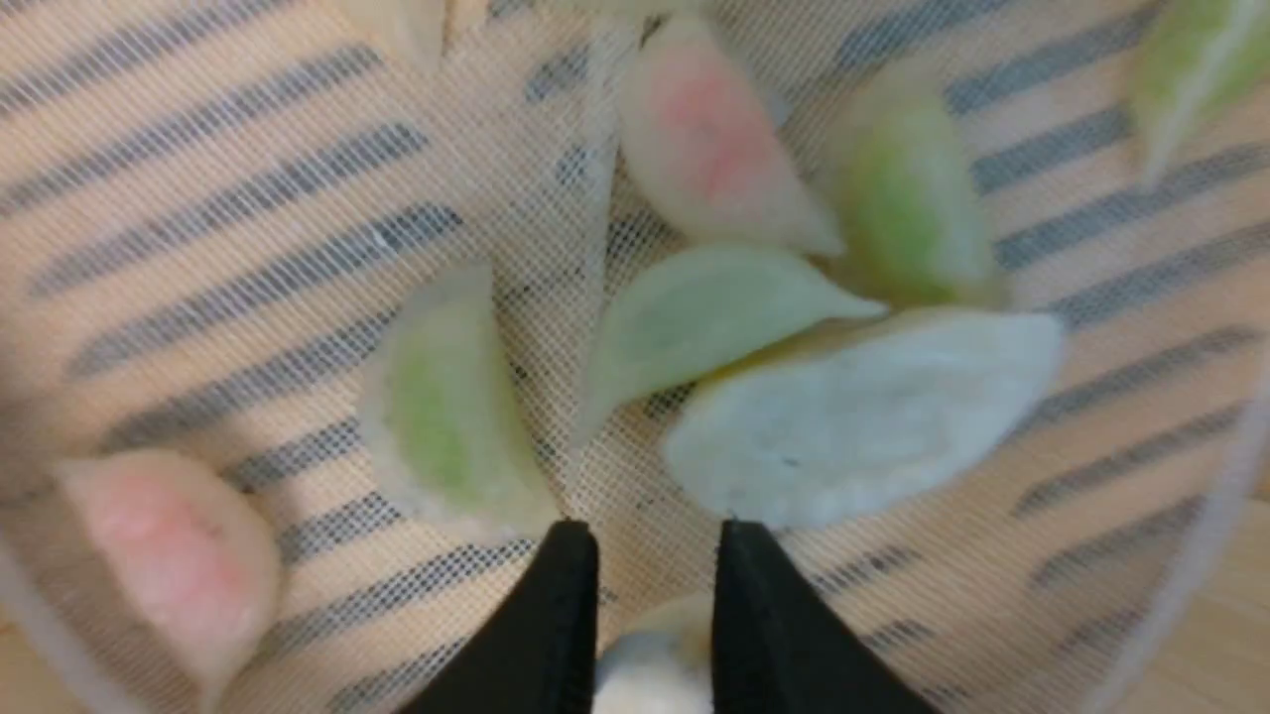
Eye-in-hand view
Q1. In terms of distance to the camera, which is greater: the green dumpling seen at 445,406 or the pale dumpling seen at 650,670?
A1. That's the green dumpling.

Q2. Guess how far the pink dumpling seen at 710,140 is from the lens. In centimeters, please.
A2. I'd say 13.6 centimeters.

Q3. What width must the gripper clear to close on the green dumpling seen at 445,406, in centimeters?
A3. I'd estimate 2.6 centimeters.

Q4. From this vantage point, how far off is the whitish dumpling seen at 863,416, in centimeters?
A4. Estimated at 14.3 centimeters.

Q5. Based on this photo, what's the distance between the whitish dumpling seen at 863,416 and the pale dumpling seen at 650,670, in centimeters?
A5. Best guess: 5.3 centimeters.

